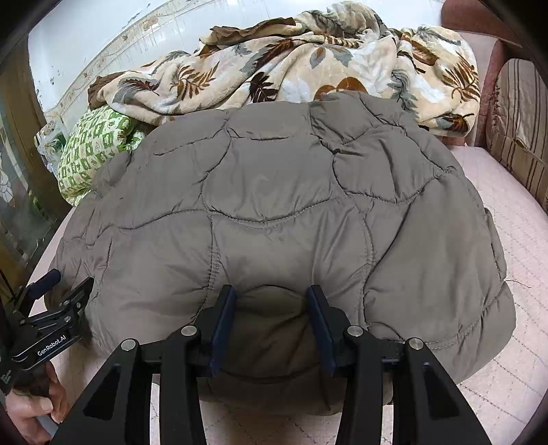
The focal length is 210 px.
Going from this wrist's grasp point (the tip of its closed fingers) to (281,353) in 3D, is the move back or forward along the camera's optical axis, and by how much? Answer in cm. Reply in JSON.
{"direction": "back", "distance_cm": 3.2}

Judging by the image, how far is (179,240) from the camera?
0.412 ft

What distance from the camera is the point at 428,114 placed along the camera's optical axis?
25.0 centimetres

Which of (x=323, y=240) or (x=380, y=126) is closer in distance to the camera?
(x=323, y=240)

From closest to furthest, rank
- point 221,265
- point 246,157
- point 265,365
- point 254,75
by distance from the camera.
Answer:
point 265,365 → point 221,265 → point 246,157 → point 254,75

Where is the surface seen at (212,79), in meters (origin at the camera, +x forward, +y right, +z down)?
(0.354, -0.128, -0.344)

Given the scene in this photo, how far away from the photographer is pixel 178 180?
15.4 centimetres

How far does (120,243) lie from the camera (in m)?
0.137

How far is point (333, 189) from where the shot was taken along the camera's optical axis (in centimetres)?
13.5

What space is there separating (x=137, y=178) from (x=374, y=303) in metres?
0.223

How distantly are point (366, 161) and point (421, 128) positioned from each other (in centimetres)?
11.9

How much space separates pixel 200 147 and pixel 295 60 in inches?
12.30

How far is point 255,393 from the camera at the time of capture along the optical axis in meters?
0.091

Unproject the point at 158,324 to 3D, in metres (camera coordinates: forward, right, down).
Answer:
(0.102, -0.065, 0.052)

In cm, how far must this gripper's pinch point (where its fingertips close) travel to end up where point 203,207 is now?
7.3

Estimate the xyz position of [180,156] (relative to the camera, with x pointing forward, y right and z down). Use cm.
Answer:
(17.2, -8.3, -7.4)

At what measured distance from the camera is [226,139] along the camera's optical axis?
0.183 m

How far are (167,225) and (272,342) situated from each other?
0.101 m

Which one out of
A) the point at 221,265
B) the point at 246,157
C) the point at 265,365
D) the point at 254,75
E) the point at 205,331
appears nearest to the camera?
the point at 205,331

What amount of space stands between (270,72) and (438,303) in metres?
0.433

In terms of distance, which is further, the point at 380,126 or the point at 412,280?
the point at 380,126

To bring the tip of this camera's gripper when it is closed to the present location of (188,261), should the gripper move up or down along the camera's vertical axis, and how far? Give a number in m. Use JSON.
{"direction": "up", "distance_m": 0.022}

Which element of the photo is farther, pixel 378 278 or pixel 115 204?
pixel 115 204

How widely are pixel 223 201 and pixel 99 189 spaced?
28.5cm

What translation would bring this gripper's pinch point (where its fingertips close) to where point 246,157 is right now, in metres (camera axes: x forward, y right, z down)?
(0.031, -0.021, -0.100)

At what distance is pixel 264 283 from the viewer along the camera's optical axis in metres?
0.114

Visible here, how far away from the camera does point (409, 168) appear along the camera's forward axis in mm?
129
